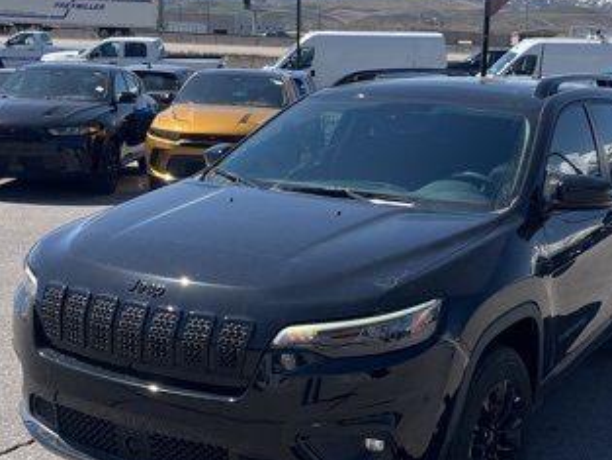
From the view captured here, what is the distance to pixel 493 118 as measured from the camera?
464 cm

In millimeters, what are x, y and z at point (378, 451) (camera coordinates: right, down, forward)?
(244, 745, 3235)

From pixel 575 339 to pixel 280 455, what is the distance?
1950 mm

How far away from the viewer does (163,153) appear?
12.0 metres

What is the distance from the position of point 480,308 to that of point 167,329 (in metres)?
1.12

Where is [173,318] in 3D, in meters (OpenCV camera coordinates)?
(-0.44, 0.30, 3.27)

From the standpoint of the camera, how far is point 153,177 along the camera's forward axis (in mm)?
12160

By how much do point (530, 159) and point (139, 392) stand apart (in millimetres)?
2067

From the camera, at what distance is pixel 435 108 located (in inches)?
189

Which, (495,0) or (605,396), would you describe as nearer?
(605,396)

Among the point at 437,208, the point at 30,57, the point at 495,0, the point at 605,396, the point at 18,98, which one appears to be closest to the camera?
the point at 437,208

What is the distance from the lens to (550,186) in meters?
4.23

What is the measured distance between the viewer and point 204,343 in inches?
127

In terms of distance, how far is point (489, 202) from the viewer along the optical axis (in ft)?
13.6

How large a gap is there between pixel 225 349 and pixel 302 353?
0.83 ft

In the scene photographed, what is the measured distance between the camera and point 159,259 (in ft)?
11.5

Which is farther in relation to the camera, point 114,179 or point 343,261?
point 114,179

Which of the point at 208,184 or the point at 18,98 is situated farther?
the point at 18,98

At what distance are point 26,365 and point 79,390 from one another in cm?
37

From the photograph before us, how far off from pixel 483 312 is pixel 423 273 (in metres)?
0.31

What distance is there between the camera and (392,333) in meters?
3.23

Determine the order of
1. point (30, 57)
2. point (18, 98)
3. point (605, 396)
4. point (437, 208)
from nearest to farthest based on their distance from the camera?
point (437, 208)
point (605, 396)
point (18, 98)
point (30, 57)

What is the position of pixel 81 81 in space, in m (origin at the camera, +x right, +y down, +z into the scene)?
(-3.01, -2.00, 13.35)
